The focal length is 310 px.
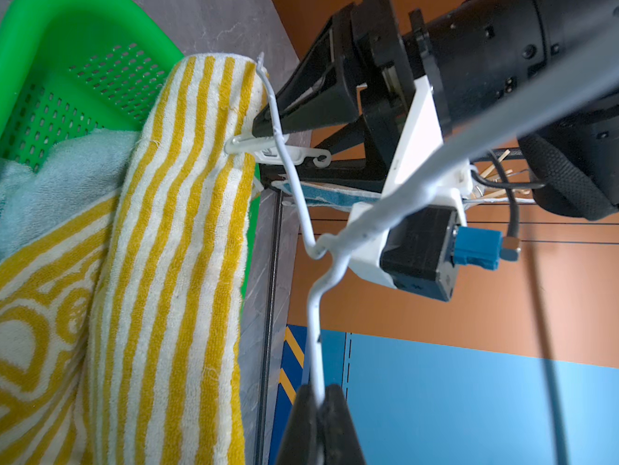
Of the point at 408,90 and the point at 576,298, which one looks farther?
the point at 576,298

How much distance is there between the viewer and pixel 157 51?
259 mm

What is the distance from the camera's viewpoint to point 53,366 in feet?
0.701

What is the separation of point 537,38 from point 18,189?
30.7 centimetres

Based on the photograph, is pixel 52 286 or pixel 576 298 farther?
pixel 576 298

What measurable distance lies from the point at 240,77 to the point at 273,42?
47.8 cm

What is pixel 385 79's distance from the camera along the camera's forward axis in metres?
0.151

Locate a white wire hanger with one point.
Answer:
(308, 221)

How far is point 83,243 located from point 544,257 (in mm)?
717

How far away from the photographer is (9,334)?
20.2 cm

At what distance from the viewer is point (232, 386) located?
17.3cm

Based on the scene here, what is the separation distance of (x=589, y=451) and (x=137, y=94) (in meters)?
0.797

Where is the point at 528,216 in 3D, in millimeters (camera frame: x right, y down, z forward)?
(445, -31, 615)

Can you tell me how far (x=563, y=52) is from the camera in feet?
0.443

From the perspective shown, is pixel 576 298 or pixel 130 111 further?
pixel 576 298

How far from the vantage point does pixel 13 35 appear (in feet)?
0.543

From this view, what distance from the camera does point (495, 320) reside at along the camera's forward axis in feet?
1.948

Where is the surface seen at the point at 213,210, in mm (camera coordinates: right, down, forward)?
(-62, -14, 204)
